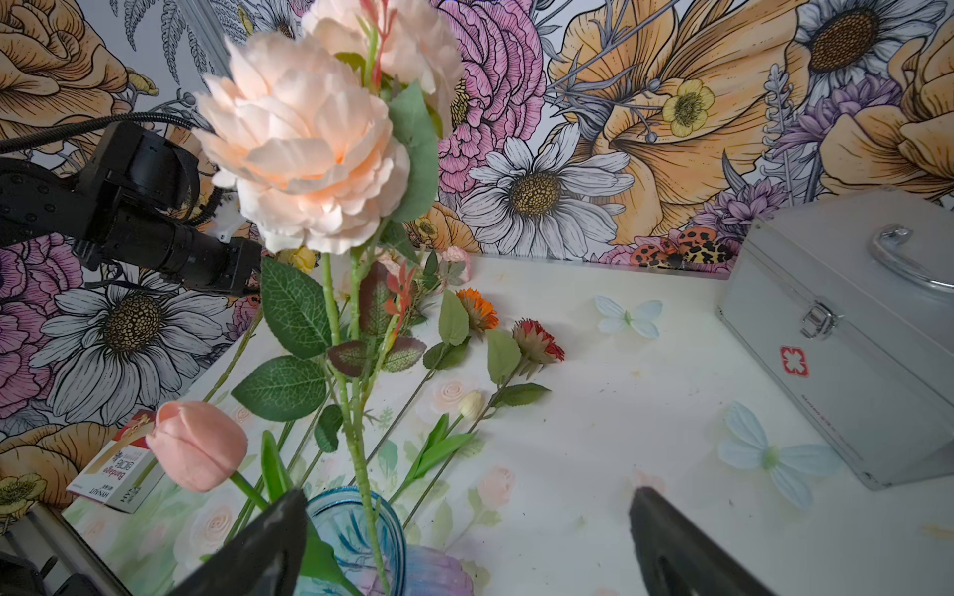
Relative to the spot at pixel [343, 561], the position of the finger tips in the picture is higher.
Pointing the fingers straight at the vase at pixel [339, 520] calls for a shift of 0.089 m to the left and 0.132 m down.
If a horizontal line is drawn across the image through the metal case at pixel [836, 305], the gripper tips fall below it.
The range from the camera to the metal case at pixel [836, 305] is 0.333 m.
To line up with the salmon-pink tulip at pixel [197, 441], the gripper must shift left.
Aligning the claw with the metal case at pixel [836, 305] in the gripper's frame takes 0.366 m to the right and 0.055 m down.
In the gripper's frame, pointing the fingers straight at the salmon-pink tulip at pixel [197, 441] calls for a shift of 0.130 m to the left and 0.034 m down.
